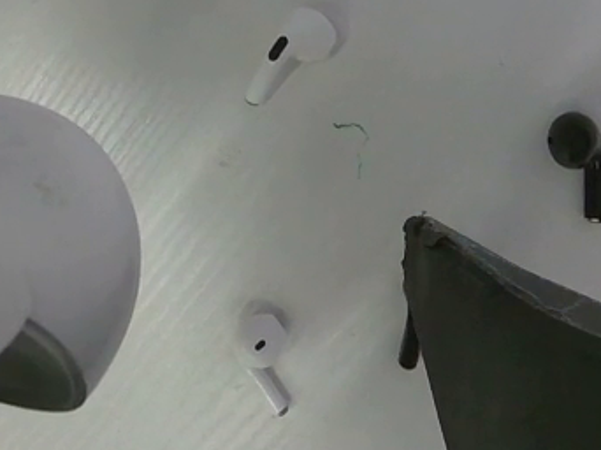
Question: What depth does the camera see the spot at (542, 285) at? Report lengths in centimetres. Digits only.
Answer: 11.0

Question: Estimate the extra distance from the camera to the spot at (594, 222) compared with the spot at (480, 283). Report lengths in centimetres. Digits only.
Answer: 9.2

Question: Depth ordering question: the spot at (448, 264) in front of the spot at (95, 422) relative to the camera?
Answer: Yes

